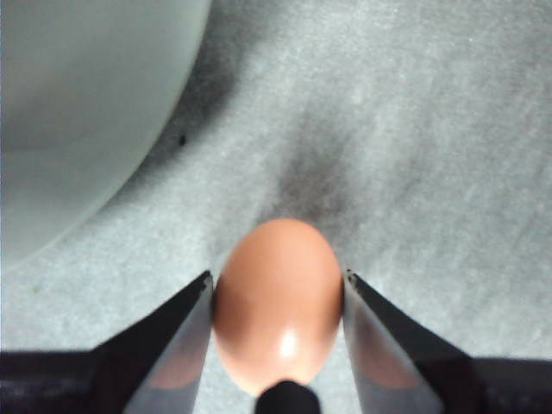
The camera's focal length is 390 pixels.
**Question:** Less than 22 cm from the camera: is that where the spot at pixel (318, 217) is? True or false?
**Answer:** True.

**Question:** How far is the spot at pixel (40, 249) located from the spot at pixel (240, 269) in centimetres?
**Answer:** 6.2

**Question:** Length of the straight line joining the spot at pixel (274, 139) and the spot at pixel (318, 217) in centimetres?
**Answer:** 3.5

